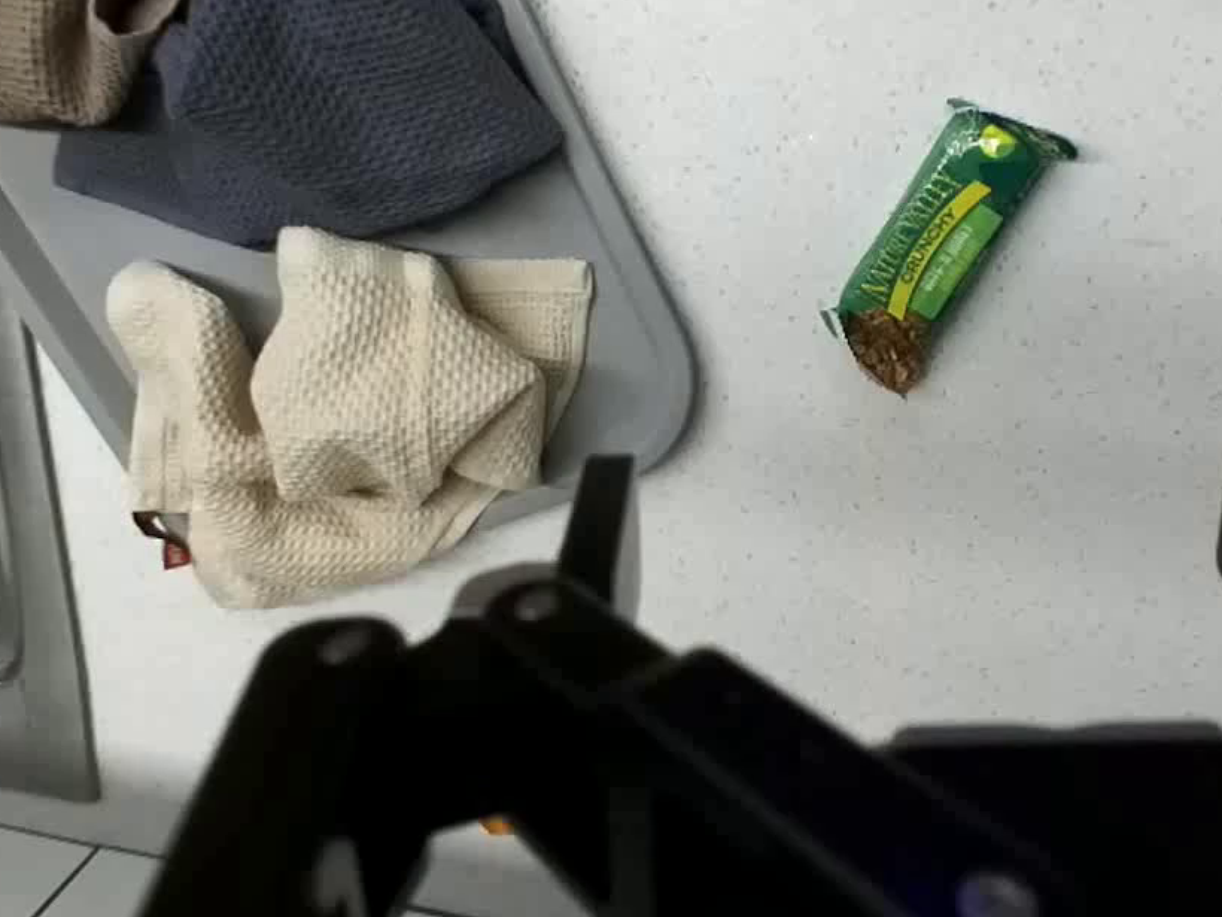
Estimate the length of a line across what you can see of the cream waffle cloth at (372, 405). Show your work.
Real size ≈ 21.9 cm
Edges: (134, 436), (574, 379)
Apparent size = √((574 − 134)² + (436 − 379)²) = 444 px
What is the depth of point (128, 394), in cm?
55.9
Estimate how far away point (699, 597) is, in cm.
55.6
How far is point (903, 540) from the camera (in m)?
0.526
